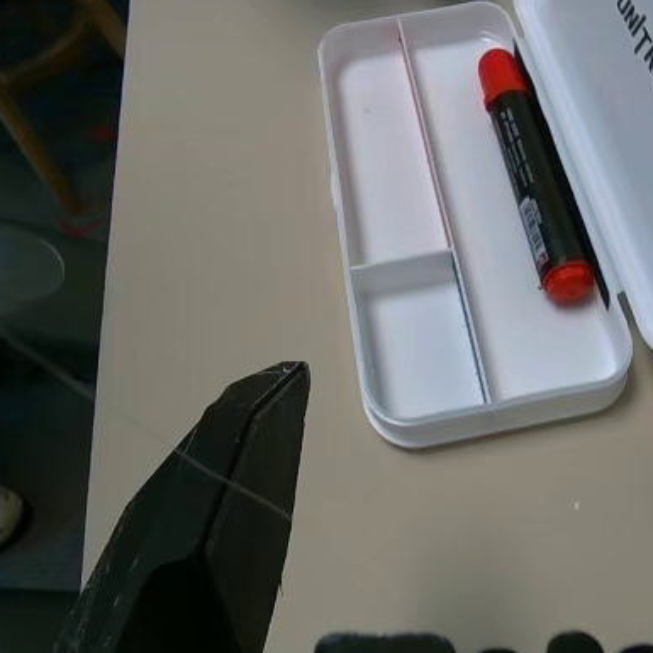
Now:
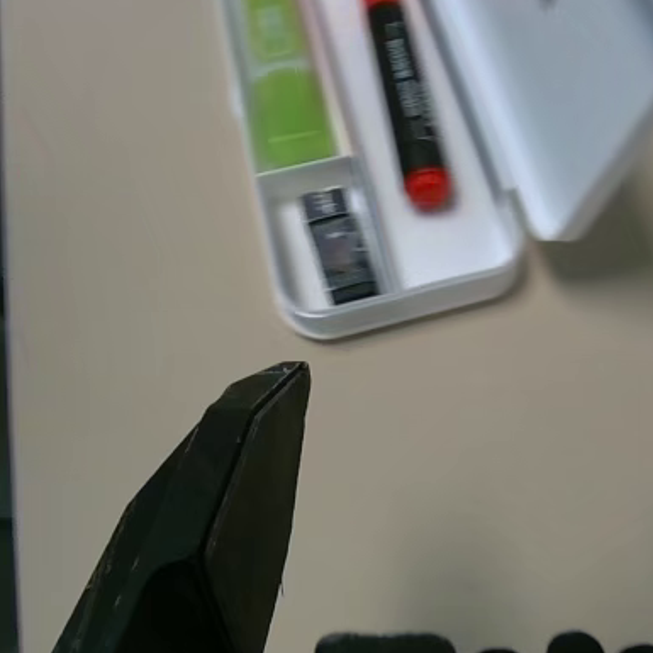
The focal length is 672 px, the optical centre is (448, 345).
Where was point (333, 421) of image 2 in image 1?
[415, 541]
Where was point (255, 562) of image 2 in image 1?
on the gripper
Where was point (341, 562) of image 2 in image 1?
out of view
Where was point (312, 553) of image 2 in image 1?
out of view
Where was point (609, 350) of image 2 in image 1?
out of view
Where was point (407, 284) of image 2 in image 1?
[505, 393]
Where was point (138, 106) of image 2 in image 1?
[240, 193]
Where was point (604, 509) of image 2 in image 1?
out of view
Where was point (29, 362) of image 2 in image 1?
[109, 450]
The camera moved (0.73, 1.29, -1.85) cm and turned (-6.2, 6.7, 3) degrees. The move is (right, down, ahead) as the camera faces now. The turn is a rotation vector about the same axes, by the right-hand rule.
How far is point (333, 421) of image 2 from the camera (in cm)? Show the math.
In image 1: (415, 541)
Lens distortion: small
With the camera's turn undone = (415, 541) rotated by (6.2, -6.7, -3) degrees = (346, 469)
Parallax in y = 469 - 421 = 48 px
Pixels from centre = 469 - 345 = 124 px
Depth = (focal length * move down - pixels from centre * move ahead) / parallax = (672 * 1.29 - 124 * (-1.85)) / 48 = (866.88 - (-229.4)) / 48 = 1096.28 / 48 = 22.8 cm
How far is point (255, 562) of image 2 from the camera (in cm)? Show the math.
In image 1: it moves with the camera, so can't triangulate
Estimated depth: about 9.5 cm
